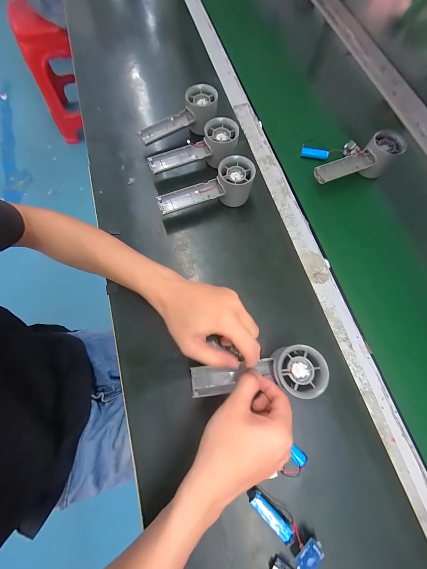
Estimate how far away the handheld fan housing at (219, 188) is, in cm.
35.5
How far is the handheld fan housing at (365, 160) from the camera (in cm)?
39.6
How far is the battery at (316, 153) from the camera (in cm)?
42.7
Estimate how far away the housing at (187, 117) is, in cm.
40.1
